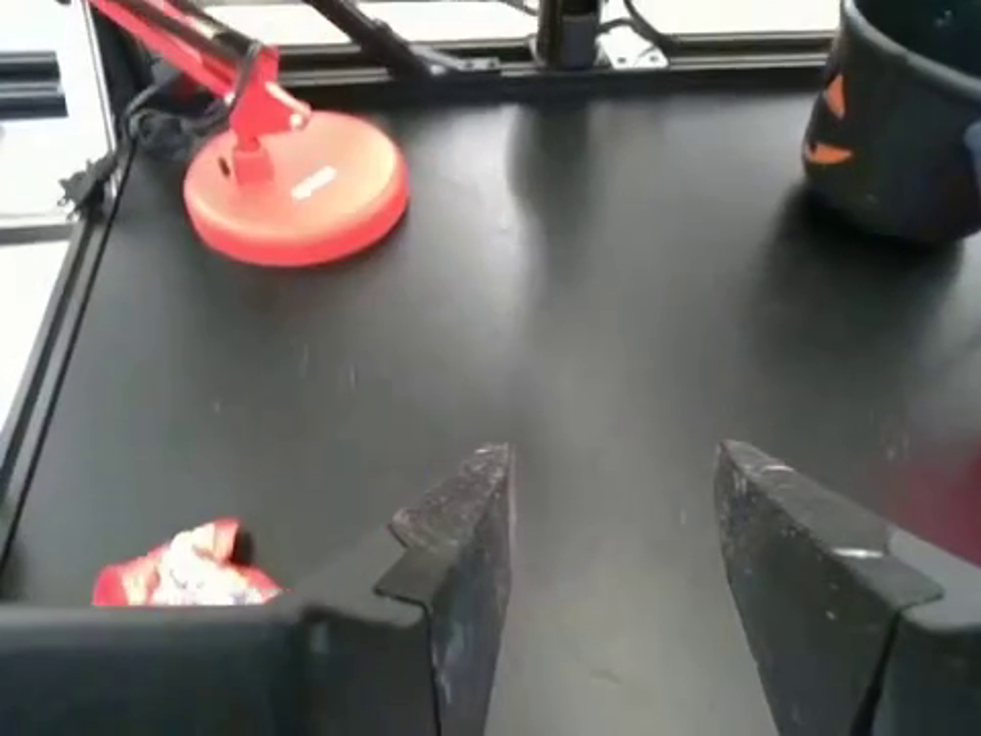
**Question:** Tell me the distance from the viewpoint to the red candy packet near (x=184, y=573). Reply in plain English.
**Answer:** Relative to the camera, the red candy packet near (x=184, y=573) sits at a depth of 28.7 centimeters.

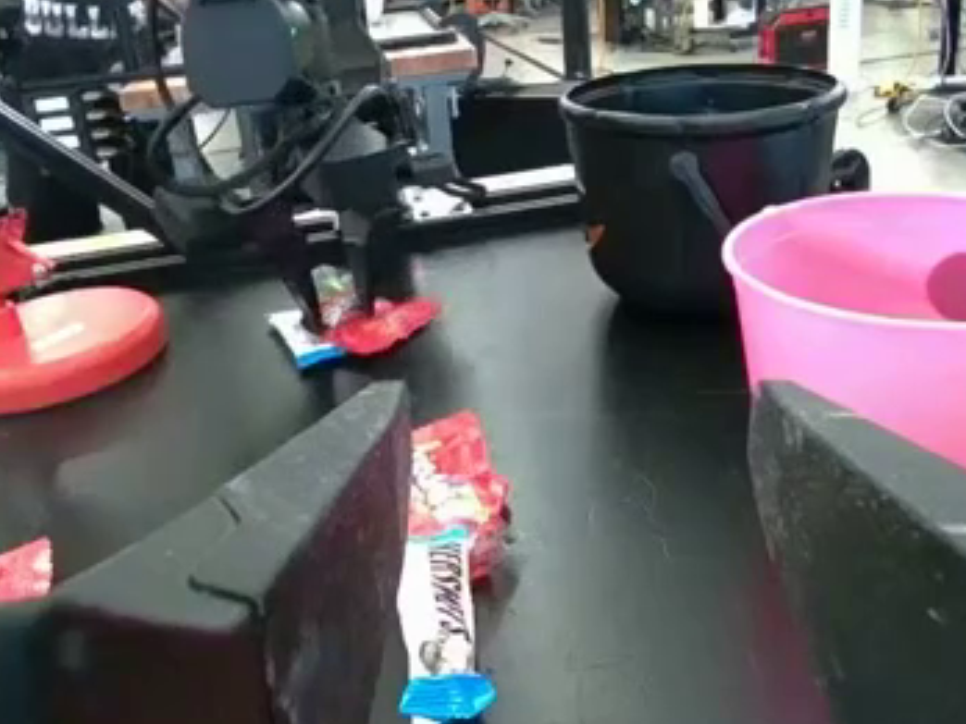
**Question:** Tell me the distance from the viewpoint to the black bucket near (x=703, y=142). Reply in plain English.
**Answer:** Relative to the camera, the black bucket near (x=703, y=142) sits at a depth of 49.7 centimeters.

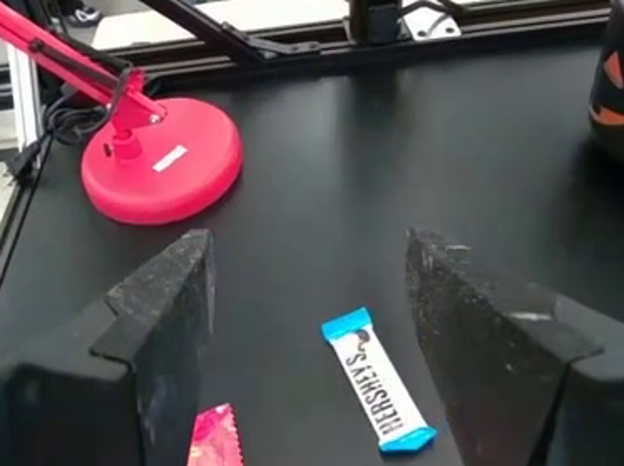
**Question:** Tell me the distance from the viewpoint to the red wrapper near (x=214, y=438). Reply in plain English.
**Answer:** Relative to the camera, the red wrapper near (x=214, y=438) sits at a depth of 32.5 centimeters.

